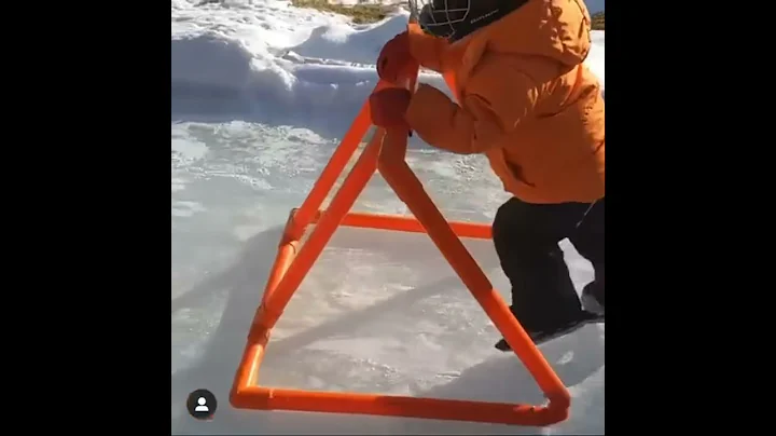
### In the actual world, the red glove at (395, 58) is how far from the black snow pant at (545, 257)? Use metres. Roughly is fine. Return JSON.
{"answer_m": 0.5}

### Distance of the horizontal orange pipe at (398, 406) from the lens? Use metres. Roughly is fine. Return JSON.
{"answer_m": 2.3}

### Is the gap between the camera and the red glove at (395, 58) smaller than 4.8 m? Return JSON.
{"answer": true}

